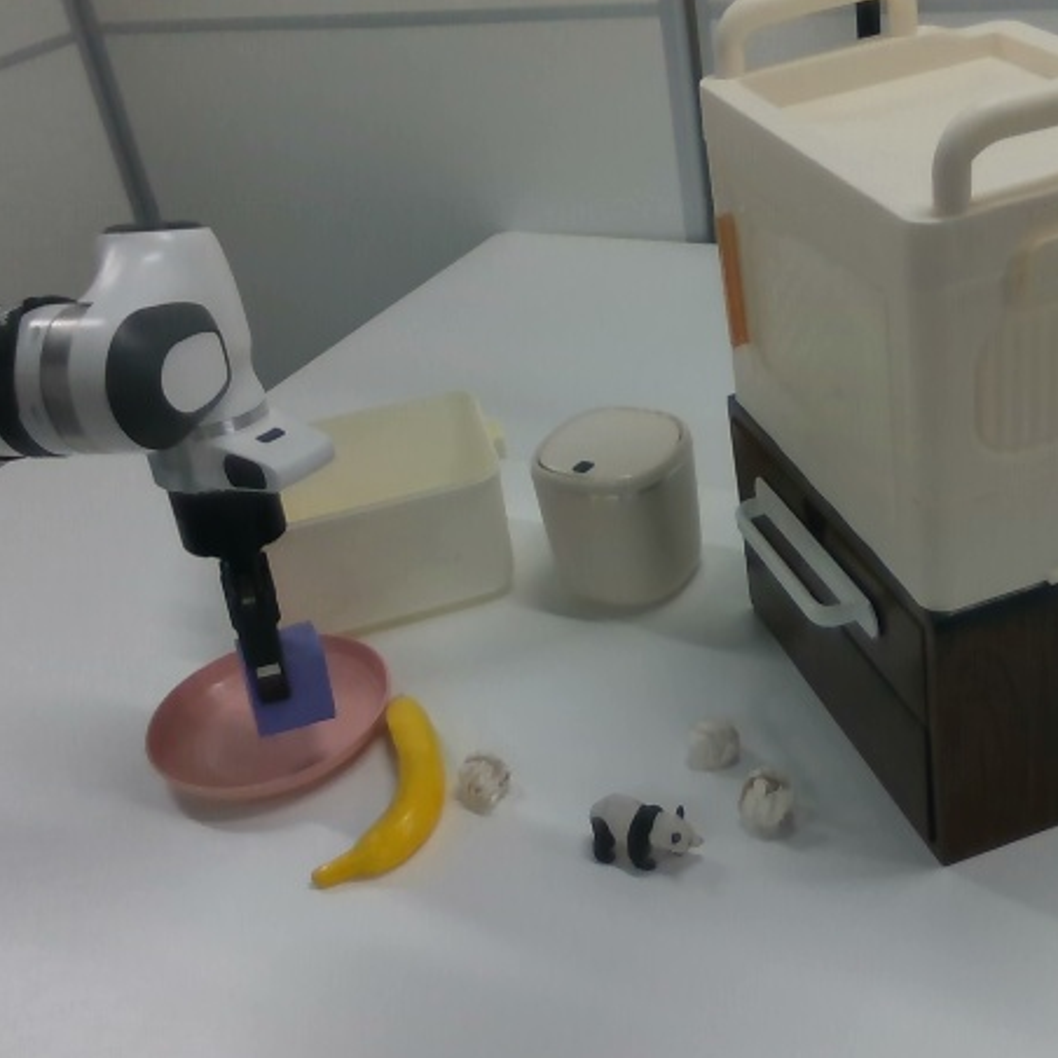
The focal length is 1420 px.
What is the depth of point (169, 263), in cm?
91.8
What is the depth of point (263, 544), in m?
1.026
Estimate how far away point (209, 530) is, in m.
1.008
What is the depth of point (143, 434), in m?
0.881
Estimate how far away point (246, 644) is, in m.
1.020
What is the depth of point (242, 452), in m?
0.966
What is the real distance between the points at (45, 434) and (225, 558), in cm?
17.0
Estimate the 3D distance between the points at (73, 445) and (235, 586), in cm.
17.1
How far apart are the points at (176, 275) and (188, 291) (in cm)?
1.3
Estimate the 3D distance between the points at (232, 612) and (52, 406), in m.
0.199
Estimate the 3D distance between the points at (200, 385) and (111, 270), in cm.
9.2
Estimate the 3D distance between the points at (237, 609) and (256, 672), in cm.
7.6
